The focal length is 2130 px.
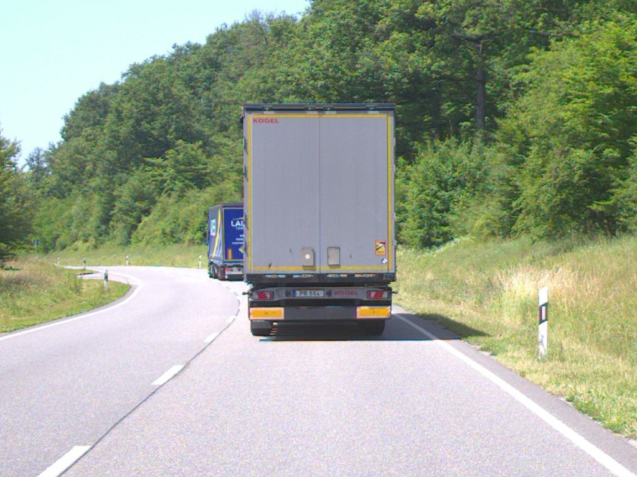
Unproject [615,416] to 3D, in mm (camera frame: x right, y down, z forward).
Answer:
(2700, 1608, 19329)

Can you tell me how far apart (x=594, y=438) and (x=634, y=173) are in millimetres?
44577

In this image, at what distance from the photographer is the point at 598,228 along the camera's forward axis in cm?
7218

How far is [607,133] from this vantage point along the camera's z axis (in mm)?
64739

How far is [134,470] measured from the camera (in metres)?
14.6

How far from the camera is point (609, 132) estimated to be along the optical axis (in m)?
64.7

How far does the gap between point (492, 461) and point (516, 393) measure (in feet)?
23.4

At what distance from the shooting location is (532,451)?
16223mm

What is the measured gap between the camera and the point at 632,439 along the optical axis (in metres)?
17.3

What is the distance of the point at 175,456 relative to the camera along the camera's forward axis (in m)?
15.7

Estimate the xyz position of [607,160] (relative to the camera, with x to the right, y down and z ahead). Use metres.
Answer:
(8.75, -2.35, 64.47)

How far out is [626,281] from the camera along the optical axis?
150ft

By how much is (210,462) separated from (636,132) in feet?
164

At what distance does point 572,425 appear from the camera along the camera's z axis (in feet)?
61.4

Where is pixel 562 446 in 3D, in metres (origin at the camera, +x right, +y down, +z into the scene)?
(1.91, 1.62, 16.63)
